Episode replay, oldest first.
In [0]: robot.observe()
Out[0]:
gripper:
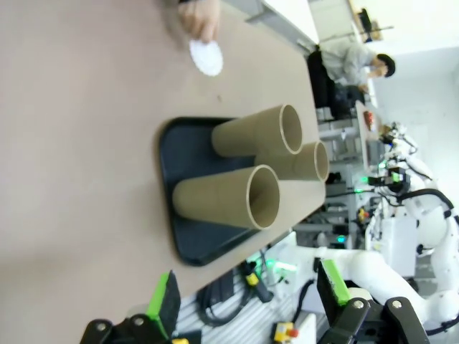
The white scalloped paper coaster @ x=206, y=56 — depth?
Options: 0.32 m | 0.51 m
0.51 m
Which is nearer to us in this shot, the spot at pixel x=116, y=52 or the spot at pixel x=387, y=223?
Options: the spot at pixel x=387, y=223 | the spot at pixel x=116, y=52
the spot at pixel x=116, y=52
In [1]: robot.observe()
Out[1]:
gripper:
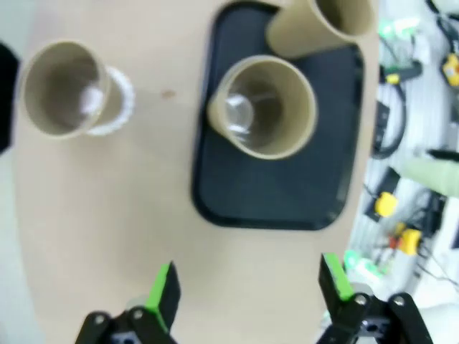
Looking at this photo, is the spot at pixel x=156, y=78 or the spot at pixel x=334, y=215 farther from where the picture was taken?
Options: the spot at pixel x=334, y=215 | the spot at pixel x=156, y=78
the spot at pixel x=334, y=215
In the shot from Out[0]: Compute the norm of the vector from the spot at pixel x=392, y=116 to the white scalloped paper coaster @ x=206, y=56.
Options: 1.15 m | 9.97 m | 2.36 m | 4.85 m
4.85 m
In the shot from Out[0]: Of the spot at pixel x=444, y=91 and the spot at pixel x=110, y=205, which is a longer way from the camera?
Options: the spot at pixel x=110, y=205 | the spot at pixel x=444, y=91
the spot at pixel x=444, y=91
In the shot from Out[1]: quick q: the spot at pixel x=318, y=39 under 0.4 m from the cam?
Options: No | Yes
Yes
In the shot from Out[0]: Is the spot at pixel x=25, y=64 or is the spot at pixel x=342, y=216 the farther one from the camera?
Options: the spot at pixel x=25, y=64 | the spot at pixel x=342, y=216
the spot at pixel x=342, y=216
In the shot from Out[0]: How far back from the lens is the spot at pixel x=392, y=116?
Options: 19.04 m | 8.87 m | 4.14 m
4.14 m
